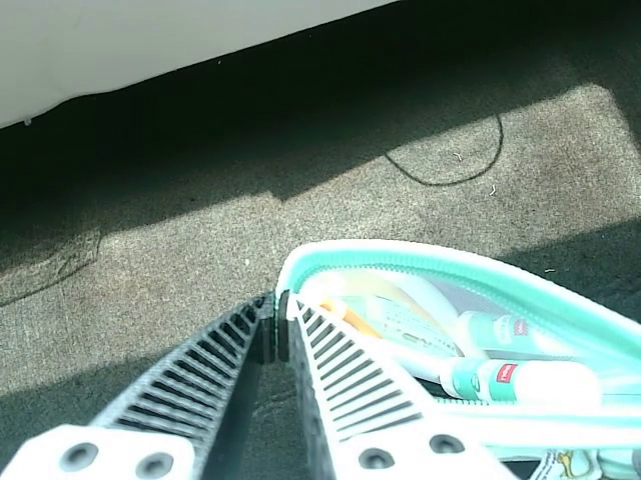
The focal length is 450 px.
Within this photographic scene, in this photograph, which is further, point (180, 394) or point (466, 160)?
point (466, 160)

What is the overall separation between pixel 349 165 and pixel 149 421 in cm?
17.7

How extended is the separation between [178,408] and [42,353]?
7.65 inches

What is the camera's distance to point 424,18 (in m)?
0.23

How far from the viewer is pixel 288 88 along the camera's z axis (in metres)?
0.24

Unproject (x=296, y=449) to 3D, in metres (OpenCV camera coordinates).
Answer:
(-0.007, 0.111, 0.234)

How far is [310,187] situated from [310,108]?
0.135 feet

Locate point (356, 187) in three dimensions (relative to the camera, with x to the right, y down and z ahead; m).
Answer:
(0.024, -0.024, 0.240)

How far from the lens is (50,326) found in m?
0.24

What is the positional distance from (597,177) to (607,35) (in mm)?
73

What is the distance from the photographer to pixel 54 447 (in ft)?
0.24

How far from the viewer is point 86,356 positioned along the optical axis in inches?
9.58

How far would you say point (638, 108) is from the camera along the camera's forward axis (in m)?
0.23

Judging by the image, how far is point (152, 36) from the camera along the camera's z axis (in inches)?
8.95

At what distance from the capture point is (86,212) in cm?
24.4

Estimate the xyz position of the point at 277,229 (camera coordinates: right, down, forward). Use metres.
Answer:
(-0.017, -0.001, 0.242)

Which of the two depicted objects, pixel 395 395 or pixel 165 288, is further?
pixel 165 288

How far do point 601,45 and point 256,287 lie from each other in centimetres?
21.8

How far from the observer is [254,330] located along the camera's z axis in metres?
0.12

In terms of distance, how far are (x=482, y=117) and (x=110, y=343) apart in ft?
0.75
